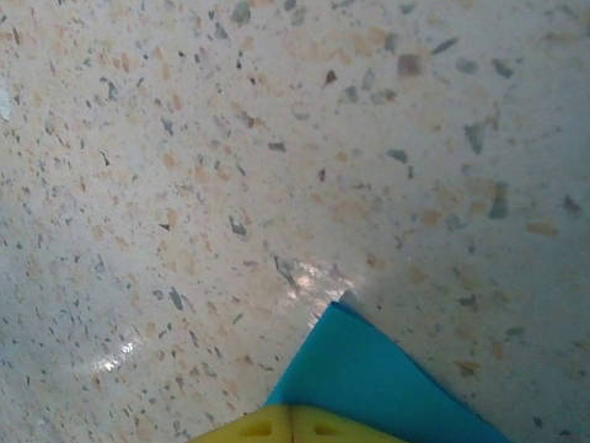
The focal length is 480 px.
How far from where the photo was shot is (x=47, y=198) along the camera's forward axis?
124mm

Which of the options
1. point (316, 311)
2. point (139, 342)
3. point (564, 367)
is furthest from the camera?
point (139, 342)

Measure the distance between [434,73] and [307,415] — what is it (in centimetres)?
5.8

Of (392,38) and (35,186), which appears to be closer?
(392,38)

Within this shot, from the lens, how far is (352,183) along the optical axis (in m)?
0.07

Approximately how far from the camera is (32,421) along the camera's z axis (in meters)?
0.17

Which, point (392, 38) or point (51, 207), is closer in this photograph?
point (392, 38)

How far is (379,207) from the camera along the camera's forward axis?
71mm

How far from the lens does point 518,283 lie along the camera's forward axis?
6.2 centimetres

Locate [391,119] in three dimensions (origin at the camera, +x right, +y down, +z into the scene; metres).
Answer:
(0.013, -0.014, 0.067)

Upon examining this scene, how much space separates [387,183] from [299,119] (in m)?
0.02

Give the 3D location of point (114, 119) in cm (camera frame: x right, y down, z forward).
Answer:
(-3.7, -2.1, 10.1)

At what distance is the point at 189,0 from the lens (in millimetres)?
82

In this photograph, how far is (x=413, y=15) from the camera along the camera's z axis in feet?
0.20

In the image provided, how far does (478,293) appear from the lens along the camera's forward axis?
6.5 cm

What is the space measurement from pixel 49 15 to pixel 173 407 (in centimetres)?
9.3

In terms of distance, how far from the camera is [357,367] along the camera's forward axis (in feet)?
0.26

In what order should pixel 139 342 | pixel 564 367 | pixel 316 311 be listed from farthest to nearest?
pixel 139 342 > pixel 316 311 > pixel 564 367

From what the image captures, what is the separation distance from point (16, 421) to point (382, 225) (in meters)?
0.18

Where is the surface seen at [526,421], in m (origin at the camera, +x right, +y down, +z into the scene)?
(0.032, 0.028, 0.065)

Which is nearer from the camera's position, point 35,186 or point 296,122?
point 296,122

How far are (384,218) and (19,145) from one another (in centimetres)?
10.3
